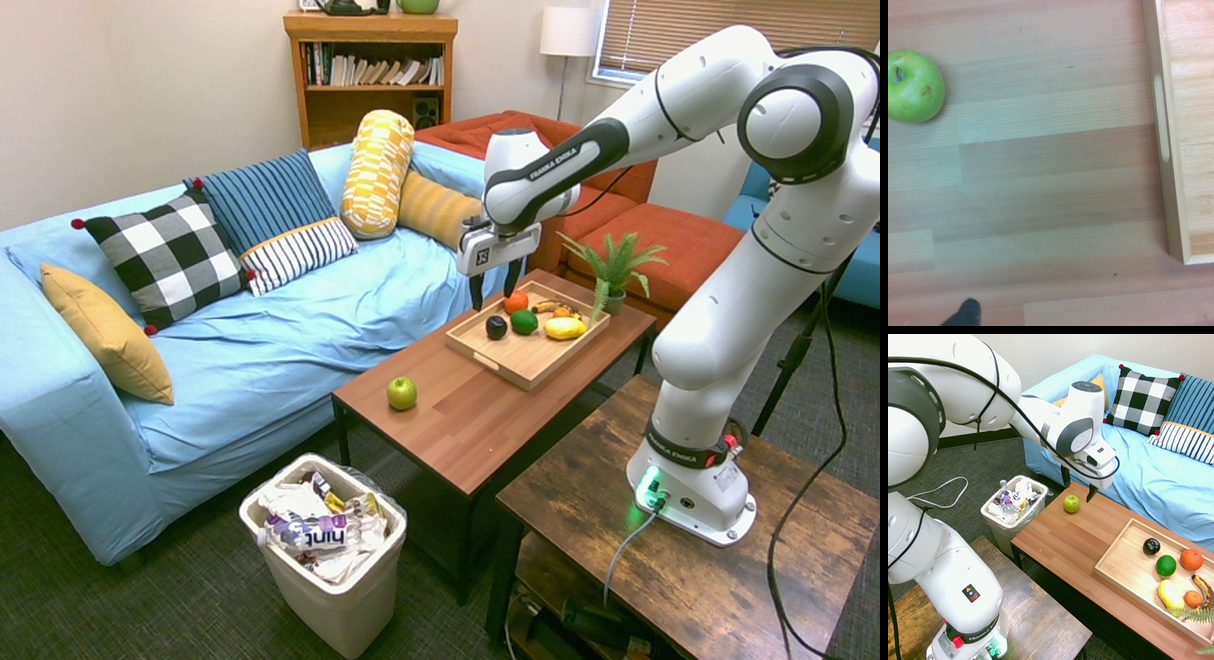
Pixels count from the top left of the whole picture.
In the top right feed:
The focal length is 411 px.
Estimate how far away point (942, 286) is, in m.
0.439
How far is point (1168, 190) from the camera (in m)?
0.415
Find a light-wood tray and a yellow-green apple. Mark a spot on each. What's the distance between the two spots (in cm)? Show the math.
Light-wood tray: pixel (1163, 135), depth ≈ 41.6 cm
Yellow-green apple: pixel (908, 86), depth ≈ 38.7 cm
Gap across the image ≈ 25.3 cm
Depth gap = 41.6 - 38.7 = 2.9 cm
Total distance = √(gap across the image² + depth gap²) = √(25.3² + 2.9²) = 25.5 cm
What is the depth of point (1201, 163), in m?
0.433
